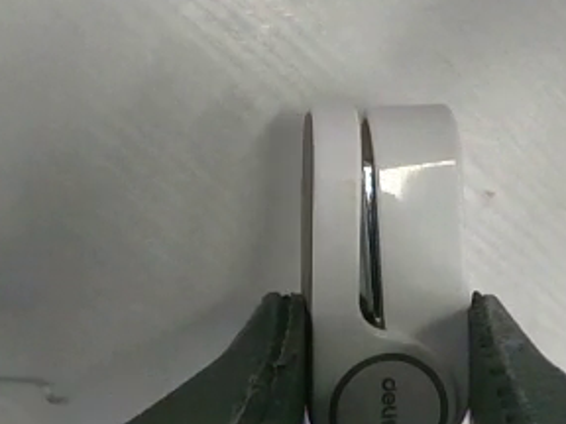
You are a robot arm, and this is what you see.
which nearer the white stapler at pixel (392, 254) or the surface at (230, 177) = white stapler at pixel (392, 254)
z offset the surface at (517, 161) from the surface at (187, 415) (centimetres) = 8.5
the surface at (392, 383) distance from lens (centimetres) = 13.2
estimated depth of the surface at (30, 73) (centimetres) = 15.5
the surface at (313, 85) distance from lens (centimetres) = 16.4
distance from camera to the surface at (502, 297) (centimetres) = 17.8
